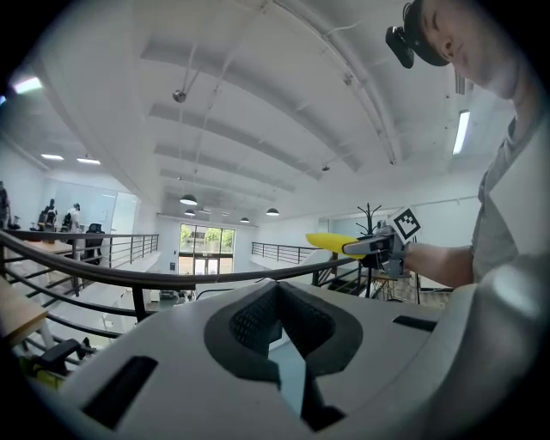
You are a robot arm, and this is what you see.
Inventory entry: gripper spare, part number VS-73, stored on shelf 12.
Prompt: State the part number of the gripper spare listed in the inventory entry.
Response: The part number of the gripper spare is VS-73.

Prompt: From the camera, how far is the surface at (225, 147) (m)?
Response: 3.35 metres.

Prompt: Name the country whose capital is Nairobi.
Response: Kenya

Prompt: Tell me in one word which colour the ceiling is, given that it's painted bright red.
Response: White

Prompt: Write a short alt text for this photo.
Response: Fisheye view of a bright upper-floor workspace

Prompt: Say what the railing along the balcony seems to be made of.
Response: The railing seems to be made of dark painted metal.

